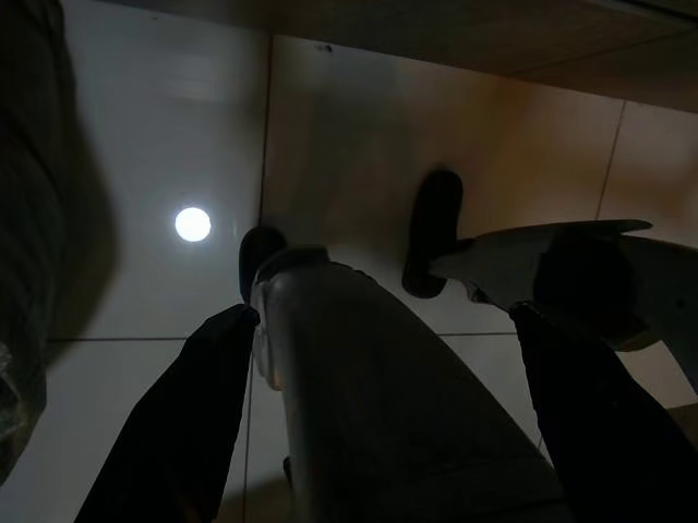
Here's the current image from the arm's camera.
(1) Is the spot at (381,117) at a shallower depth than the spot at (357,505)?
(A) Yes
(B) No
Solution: B
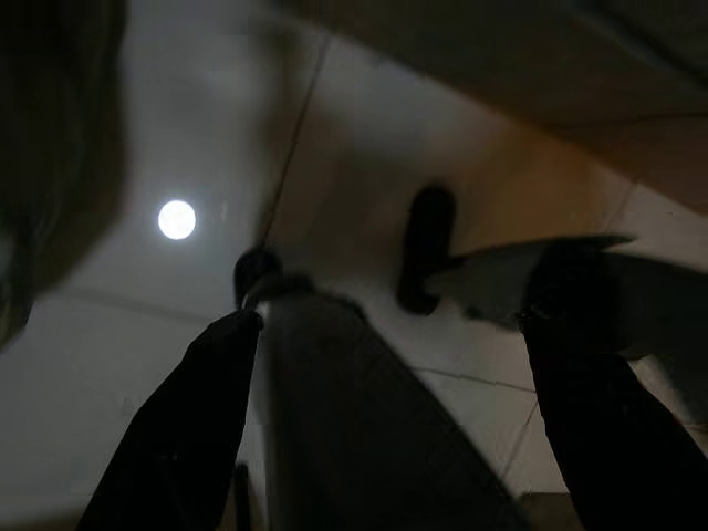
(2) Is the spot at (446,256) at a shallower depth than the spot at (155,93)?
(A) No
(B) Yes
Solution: A
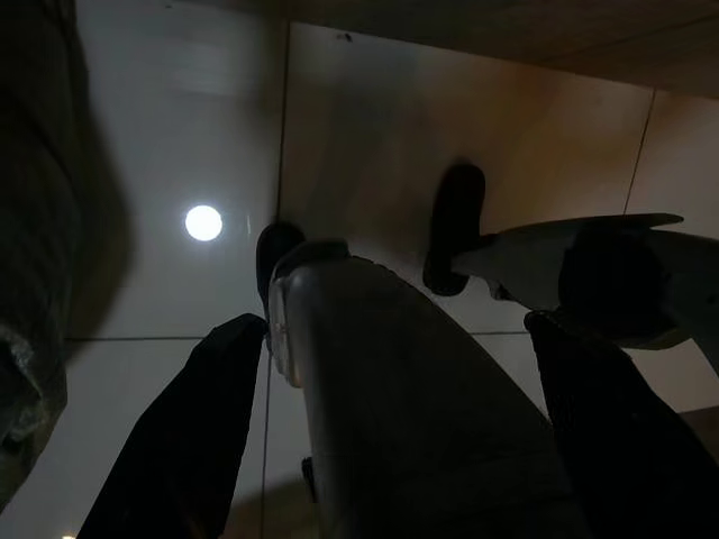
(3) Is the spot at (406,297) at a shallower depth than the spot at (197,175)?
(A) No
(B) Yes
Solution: B
